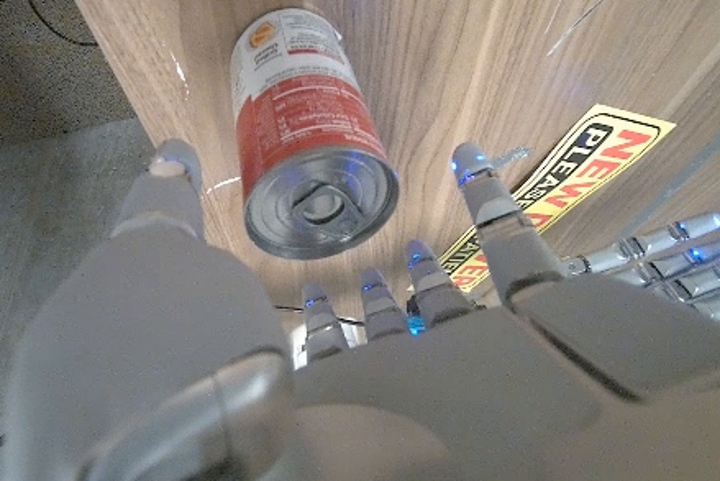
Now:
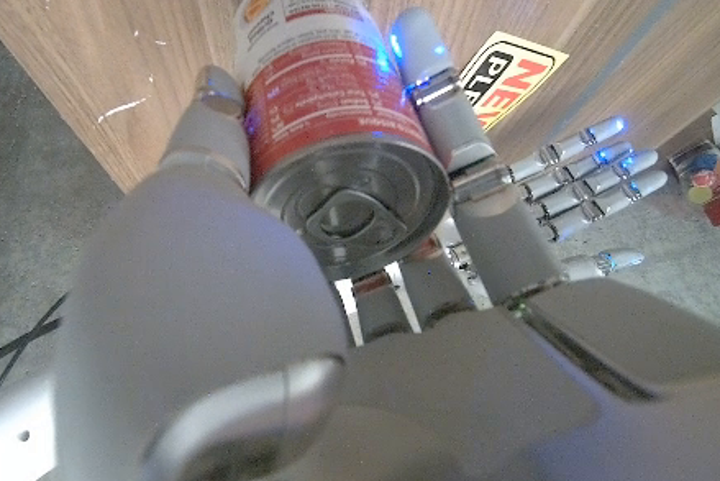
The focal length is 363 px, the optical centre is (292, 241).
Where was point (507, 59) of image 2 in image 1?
[607, 131]
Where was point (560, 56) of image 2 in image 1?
[666, 125]
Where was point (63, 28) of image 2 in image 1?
[195, 115]
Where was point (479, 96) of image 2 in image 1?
[575, 166]
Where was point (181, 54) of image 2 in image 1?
hidden
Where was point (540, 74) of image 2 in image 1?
[643, 144]
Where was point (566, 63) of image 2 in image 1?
[673, 132]
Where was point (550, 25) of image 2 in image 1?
[655, 96]
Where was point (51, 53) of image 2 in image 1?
[181, 135]
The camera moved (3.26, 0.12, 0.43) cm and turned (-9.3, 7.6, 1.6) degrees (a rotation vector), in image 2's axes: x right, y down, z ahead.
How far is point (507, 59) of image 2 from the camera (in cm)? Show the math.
In image 1: (607, 131)
Lens distortion: small, but non-square pixels can throw off triangulation
Depth by eye ≈ 30.5 cm
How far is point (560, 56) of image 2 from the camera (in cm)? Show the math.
In image 1: (666, 125)
Lens distortion: small, but non-square pixels can throw off triangulation
Depth by eye ≈ 32.0 cm
